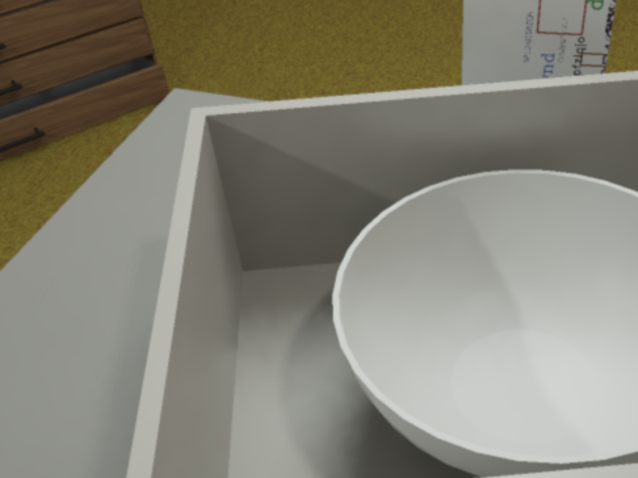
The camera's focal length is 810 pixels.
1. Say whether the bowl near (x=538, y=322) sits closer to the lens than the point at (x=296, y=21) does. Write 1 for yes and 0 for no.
1
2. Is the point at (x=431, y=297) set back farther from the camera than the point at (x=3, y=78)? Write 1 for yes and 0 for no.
0
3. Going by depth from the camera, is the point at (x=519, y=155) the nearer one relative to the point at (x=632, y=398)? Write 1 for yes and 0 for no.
0
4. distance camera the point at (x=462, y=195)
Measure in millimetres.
462 mm from the camera.
